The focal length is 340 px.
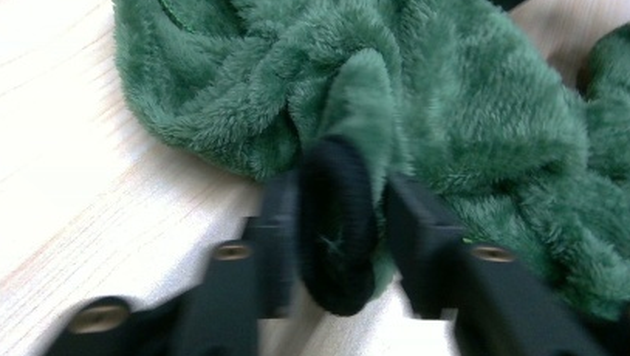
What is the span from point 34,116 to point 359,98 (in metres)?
0.133

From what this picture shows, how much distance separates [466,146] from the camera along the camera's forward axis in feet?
0.374

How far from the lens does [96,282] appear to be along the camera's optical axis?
0.356 feet

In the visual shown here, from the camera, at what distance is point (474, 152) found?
0.112m

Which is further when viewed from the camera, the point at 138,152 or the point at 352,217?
the point at 138,152

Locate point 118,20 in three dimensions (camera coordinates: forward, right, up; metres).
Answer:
(0.122, -0.072, 0.058)

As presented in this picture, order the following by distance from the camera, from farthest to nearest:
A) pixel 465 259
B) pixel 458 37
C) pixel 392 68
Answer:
pixel 458 37 > pixel 392 68 > pixel 465 259

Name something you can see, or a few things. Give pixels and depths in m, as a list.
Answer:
- black ribbed cuff (335,231): 0.093 m

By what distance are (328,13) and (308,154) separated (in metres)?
0.043

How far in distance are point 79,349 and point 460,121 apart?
0.393 ft

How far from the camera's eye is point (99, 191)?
0.124 metres

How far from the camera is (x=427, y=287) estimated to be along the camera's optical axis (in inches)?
2.86

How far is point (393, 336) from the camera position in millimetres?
116

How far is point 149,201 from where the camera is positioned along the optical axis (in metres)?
0.124

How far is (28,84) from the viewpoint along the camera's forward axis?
0.461 feet

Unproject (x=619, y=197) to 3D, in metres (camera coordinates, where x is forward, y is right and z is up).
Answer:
(0.112, 0.101, -0.006)

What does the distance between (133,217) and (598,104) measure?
19.5 centimetres

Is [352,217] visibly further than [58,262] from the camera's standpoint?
No
